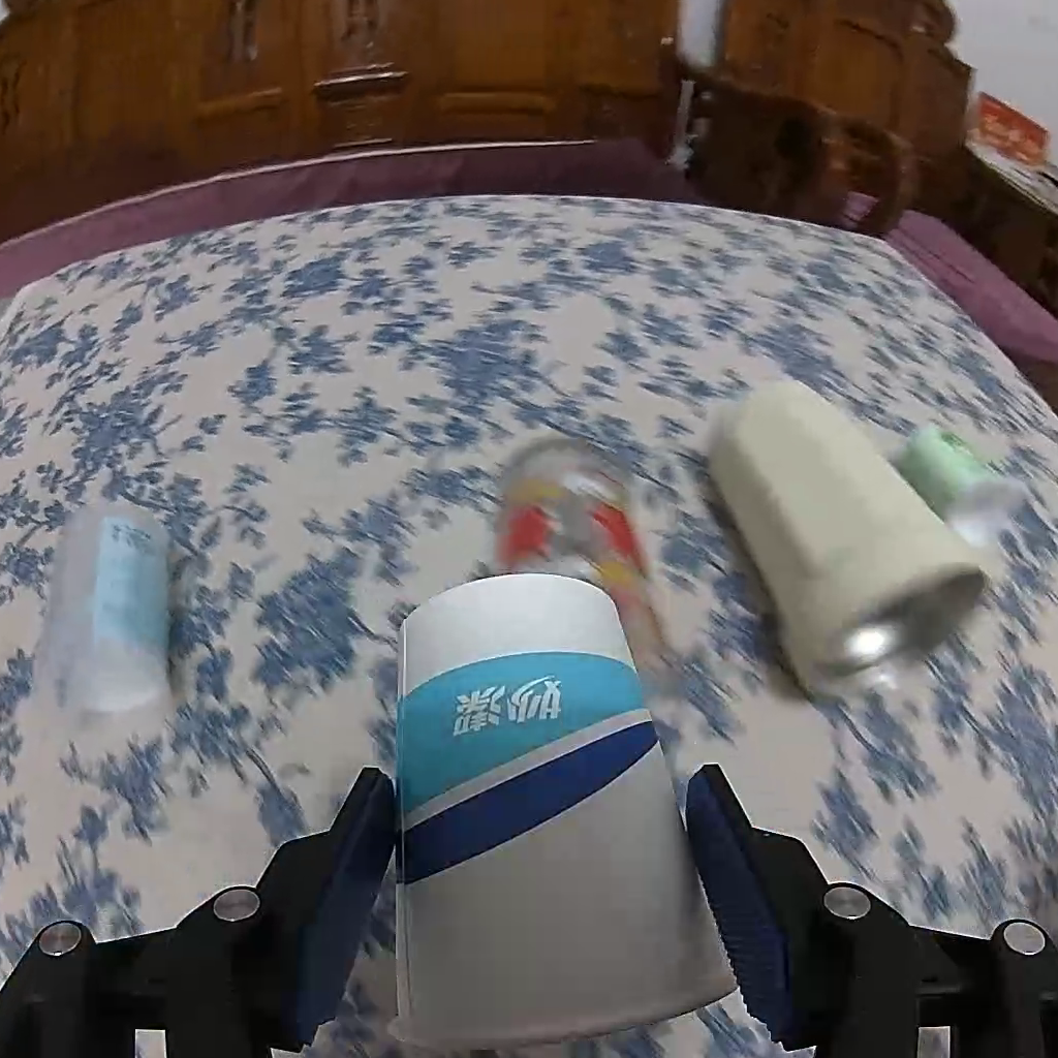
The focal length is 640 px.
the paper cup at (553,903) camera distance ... 10 centimeters
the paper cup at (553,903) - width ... 5 centimeters
